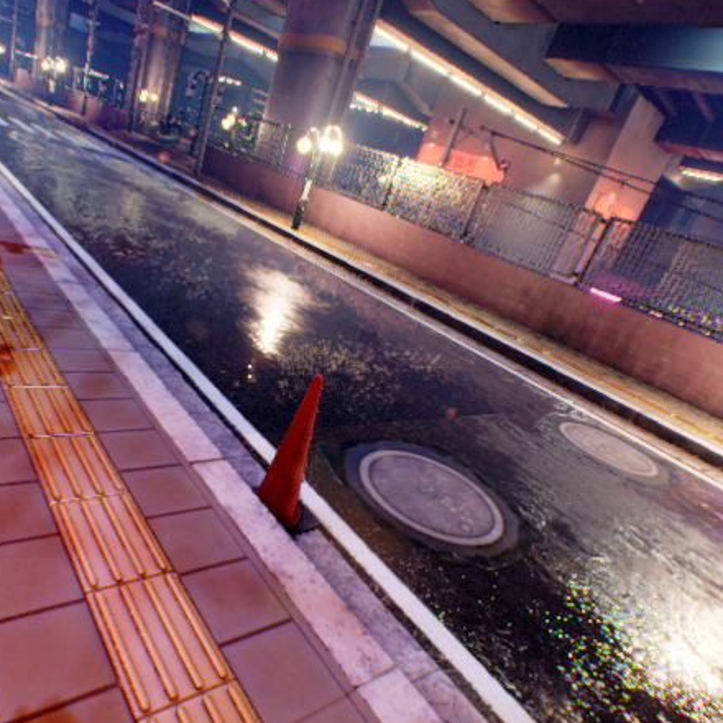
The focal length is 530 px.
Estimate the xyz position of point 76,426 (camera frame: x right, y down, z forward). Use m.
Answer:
(-1.48, 0.34, 2.55)

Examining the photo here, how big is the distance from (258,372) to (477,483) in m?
2.06

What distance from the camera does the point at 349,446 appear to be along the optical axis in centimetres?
392

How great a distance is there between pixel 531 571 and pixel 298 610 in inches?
71.6

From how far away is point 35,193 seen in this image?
8304mm

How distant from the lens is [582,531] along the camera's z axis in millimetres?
3985

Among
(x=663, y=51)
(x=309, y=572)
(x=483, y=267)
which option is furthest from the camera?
(x=663, y=51)

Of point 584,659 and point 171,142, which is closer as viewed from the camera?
point 584,659

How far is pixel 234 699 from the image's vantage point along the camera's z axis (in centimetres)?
154

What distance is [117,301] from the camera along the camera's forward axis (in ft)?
16.5

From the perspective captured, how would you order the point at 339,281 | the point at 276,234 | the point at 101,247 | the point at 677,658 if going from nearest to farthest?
the point at 677,658 → the point at 101,247 → the point at 339,281 → the point at 276,234

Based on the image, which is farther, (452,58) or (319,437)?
(452,58)

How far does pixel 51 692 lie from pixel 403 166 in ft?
41.6

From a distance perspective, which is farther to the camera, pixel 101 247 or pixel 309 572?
pixel 101 247

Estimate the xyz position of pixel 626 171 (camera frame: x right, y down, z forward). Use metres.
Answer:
(13.70, -9.81, 30.38)

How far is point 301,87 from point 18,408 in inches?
711

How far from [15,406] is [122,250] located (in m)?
4.87

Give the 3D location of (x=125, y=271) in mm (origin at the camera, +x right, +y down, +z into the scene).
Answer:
(-2808, -1042, 6025)

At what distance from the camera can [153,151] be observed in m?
22.0

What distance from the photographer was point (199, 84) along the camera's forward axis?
2934 inches

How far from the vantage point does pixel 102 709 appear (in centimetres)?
137

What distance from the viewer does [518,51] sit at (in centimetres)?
2161

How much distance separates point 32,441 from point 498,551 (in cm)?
273
